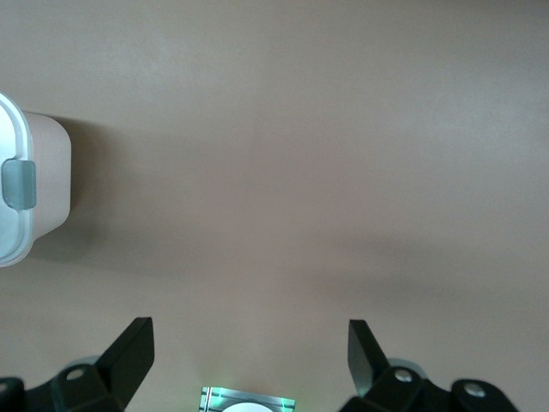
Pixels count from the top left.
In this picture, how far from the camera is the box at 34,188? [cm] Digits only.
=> 43.5
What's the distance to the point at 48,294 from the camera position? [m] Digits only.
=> 0.634
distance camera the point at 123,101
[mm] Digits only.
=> 559
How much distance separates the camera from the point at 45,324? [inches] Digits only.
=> 25.5
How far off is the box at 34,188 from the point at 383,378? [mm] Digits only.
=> 491
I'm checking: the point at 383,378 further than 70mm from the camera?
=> yes
